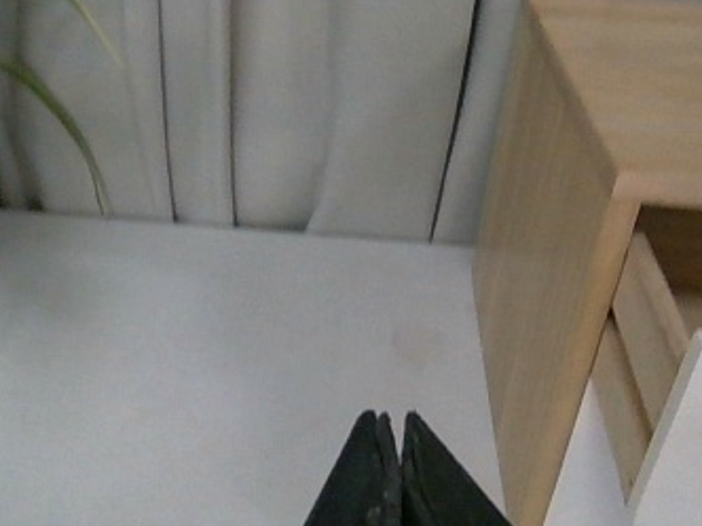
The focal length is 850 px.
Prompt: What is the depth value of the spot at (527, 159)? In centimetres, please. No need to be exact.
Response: Roughly 48 cm from the viewpoint.

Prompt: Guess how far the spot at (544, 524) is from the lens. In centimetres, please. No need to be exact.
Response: I'd estimate 41 cm.

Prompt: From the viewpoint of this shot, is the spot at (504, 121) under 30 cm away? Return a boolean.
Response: false

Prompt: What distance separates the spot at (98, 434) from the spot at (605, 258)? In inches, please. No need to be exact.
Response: The distance is about 12 in.

